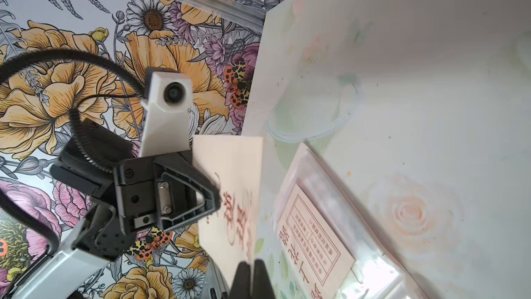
How far to go forward till I'm level with the red-lettered cream rectangular card at 321,260? [m] Answer in a sentence.
Answer:
That'd be 0.165 m.
Where's the red-lettered cream rectangular card at 321,260 relative to the claw, left or right? Tell me briefly.
Answer:
Right!
